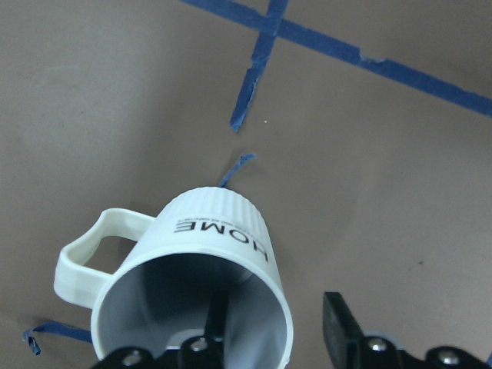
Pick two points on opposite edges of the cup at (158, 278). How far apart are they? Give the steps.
Physical size ≈ 10.1 cm
Edge pixels: (54, 278), (279, 278)
Apparent size = 279 − 54 = 225 px
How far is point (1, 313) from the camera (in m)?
0.254
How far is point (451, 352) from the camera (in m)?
0.103
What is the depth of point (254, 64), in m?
0.212
